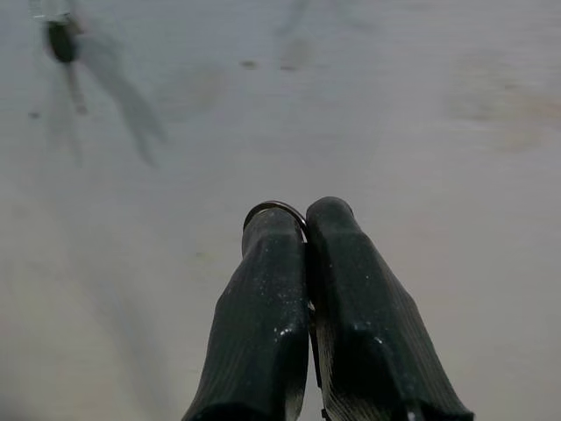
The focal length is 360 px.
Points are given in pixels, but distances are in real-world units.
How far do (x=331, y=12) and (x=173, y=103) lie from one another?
0.158m

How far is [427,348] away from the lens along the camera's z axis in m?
0.061

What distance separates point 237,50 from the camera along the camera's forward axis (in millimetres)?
289

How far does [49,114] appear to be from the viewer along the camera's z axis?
0.343 meters

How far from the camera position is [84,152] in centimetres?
35.9

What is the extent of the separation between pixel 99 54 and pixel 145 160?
103 millimetres

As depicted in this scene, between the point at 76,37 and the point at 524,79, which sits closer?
the point at 524,79

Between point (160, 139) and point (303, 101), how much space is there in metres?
0.145

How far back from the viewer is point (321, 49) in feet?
0.911

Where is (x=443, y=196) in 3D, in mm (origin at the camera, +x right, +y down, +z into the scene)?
(152, -7, 319)

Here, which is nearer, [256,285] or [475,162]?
[256,285]

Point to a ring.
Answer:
[286,206]

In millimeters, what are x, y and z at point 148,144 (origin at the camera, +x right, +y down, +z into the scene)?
(-129, -59, 345)

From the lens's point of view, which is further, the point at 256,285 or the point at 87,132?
the point at 87,132

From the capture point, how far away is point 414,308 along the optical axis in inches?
2.55

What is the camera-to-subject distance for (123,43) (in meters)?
0.300

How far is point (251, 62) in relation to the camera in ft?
0.958

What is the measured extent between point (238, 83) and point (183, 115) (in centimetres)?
6.3
